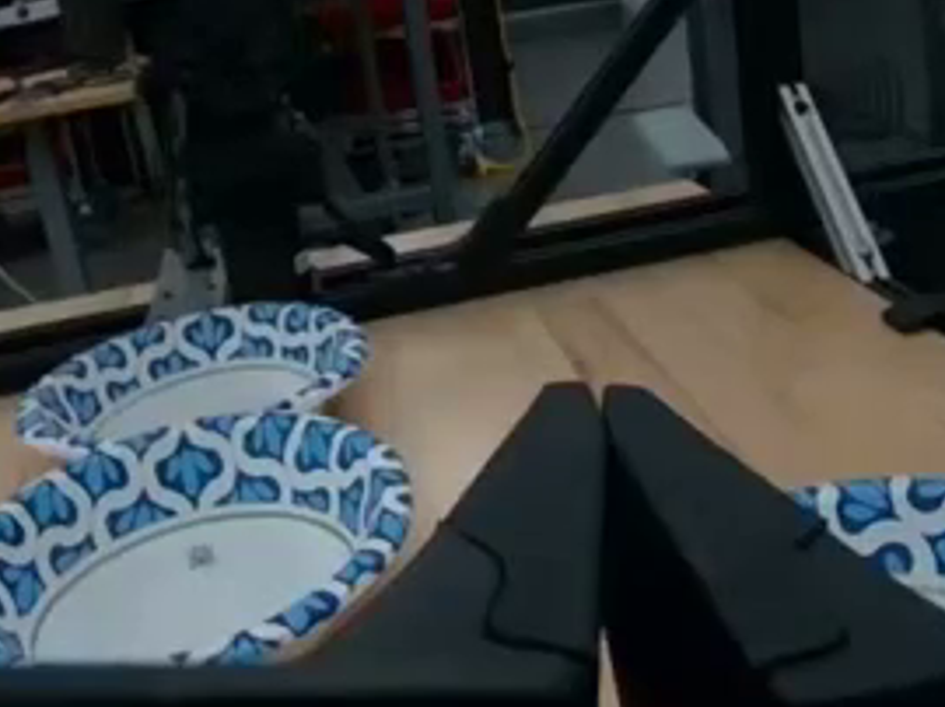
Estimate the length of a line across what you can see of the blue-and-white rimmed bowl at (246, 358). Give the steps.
Real size ~ 17.9 cm
Edge pixels: (20, 408), (363, 338)
Size in pixels = sqrt((363 - 20)**2 + (408 - 338)**2) = 350 px
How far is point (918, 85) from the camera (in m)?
2.055
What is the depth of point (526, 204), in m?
0.779
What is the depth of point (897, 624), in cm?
6.3
